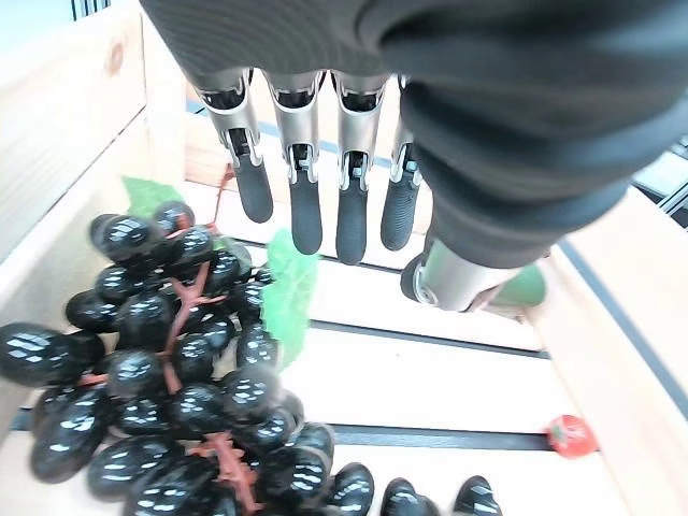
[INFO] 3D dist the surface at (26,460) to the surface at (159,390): 5.6 centimetres
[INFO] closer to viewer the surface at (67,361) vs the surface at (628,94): the surface at (628,94)
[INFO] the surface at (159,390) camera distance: 11.3 centimetres
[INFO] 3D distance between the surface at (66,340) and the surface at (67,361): 0.8 centimetres
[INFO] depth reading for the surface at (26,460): 11.6 centimetres
